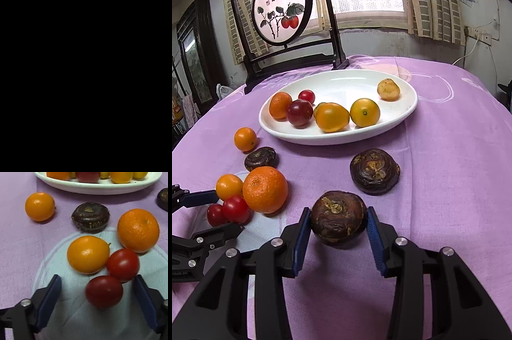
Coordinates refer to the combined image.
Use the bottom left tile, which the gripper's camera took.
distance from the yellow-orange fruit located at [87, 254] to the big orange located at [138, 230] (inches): 2
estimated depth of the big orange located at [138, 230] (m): 0.12
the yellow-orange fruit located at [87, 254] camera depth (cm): 11
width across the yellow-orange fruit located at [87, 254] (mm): 35
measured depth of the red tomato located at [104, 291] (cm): 9
